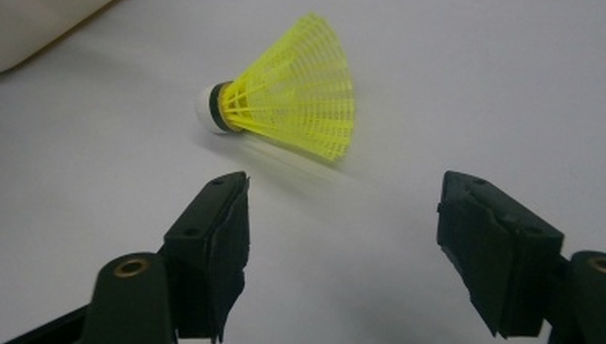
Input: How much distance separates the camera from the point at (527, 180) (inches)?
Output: 5.9in.
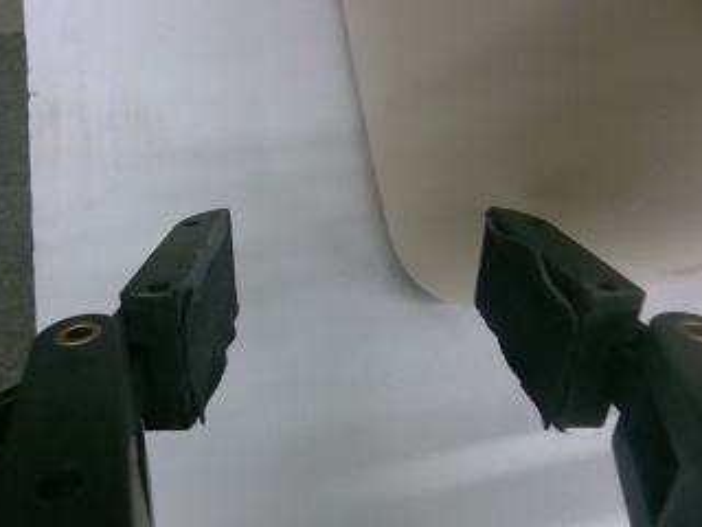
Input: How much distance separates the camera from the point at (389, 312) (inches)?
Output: 7.4in.
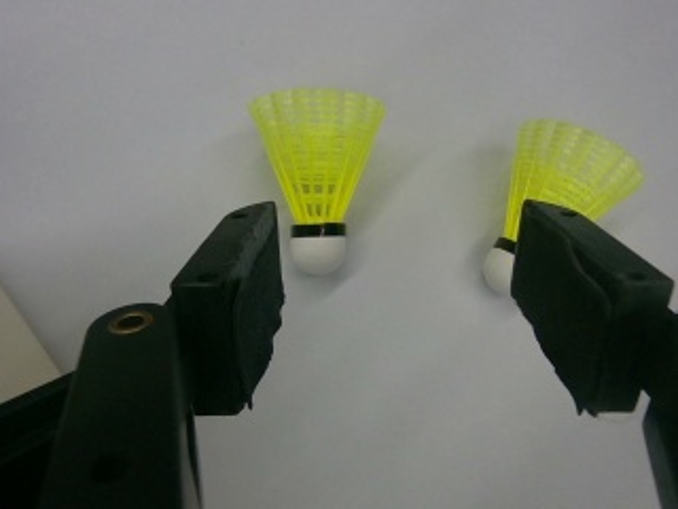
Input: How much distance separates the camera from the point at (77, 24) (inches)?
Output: 10.5in.
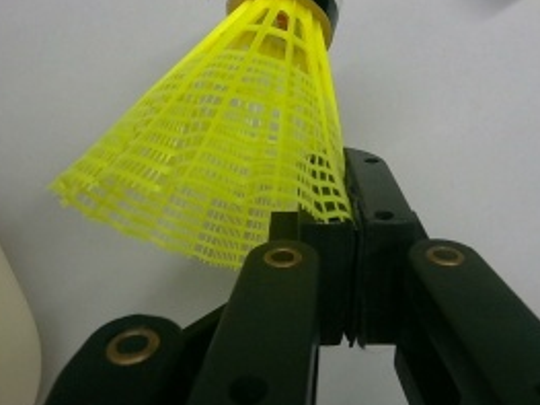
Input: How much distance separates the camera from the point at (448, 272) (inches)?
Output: 2.9in.
